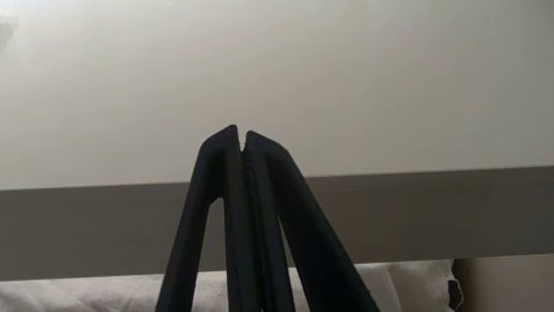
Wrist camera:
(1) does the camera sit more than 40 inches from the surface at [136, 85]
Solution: no
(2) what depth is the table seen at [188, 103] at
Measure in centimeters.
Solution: I'd say 43.3 centimeters.
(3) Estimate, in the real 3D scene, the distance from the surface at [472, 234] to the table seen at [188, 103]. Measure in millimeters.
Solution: Looks like 219 millimeters.
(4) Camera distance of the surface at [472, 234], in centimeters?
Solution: 45.1 centimeters or so.
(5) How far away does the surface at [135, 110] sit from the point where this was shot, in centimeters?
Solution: 42.3 centimeters.
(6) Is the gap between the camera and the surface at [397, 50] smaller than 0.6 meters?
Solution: yes
